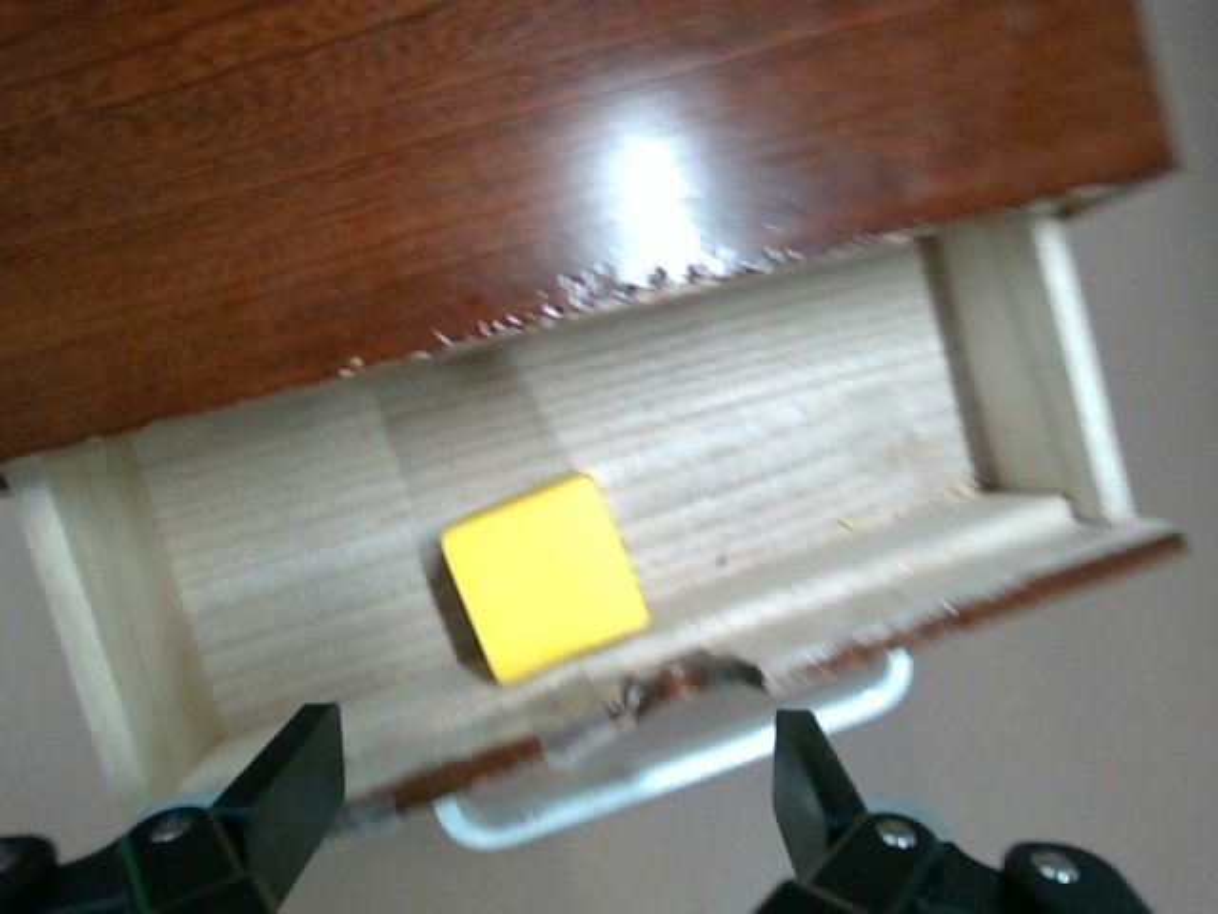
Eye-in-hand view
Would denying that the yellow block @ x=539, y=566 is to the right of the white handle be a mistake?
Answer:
No
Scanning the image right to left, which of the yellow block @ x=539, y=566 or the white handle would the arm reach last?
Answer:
The yellow block
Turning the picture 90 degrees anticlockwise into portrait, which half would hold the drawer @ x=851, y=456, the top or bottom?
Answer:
Top
